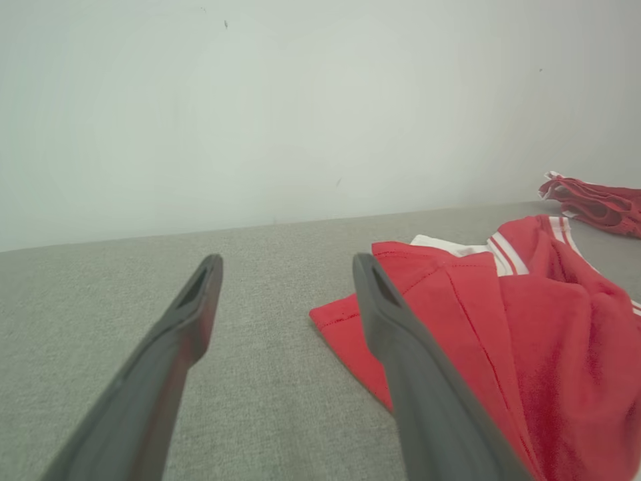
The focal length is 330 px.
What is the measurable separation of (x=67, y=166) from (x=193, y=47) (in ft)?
0.85

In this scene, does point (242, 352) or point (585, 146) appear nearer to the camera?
point (242, 352)

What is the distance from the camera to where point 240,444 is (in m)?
0.18

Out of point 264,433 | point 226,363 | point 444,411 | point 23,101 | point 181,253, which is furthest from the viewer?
point 23,101

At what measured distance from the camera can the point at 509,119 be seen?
0.67 metres

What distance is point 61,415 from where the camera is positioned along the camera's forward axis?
175mm

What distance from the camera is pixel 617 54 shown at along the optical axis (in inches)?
27.11

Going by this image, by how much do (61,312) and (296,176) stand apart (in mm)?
415

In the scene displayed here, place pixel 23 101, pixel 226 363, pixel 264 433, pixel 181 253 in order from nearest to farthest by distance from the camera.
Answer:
pixel 264 433 → pixel 226 363 → pixel 181 253 → pixel 23 101

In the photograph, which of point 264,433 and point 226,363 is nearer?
point 264,433

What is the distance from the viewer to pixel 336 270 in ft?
1.09

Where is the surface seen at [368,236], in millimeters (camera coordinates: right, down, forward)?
(58, -5, 411)

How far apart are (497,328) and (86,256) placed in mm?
391

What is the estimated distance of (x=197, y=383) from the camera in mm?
203

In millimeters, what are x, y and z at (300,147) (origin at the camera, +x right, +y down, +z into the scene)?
(-35, -160, 561)

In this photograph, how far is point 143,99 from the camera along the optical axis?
451 mm

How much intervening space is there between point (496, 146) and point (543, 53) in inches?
6.88

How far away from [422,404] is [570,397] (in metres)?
0.15

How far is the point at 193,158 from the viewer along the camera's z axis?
0.51m

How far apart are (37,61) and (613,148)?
3.690ft

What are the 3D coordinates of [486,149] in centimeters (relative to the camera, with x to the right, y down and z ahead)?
(32.9, -18.0, 68.8)

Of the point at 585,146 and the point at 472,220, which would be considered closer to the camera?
the point at 472,220

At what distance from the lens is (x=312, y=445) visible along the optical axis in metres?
0.18
